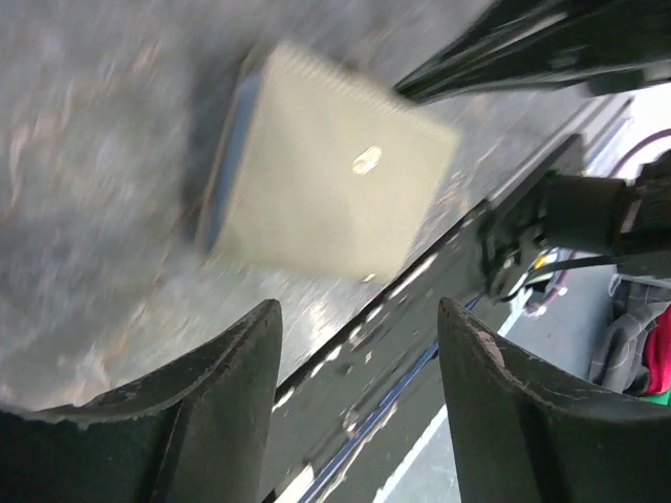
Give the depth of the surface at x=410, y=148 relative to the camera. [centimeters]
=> about 18.9 centimeters
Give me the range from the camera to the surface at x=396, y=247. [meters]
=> about 0.214 meters
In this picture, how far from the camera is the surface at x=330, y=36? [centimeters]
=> about 19.3 centimeters
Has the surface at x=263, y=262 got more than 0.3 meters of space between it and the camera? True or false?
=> false
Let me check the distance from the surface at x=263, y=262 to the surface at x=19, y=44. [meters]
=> about 0.095 meters
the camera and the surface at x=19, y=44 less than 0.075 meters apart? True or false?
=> false
